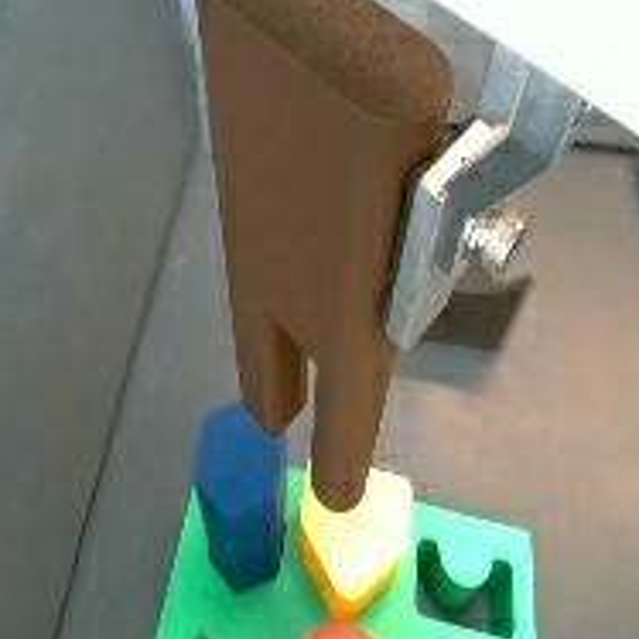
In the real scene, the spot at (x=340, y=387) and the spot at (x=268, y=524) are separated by 136 mm, point to point.
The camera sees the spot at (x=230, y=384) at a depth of 464 mm.
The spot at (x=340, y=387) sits 168 mm from the camera.
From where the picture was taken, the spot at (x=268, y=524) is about 283 mm away.
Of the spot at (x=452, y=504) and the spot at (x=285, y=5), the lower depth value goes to the spot at (x=285, y=5).
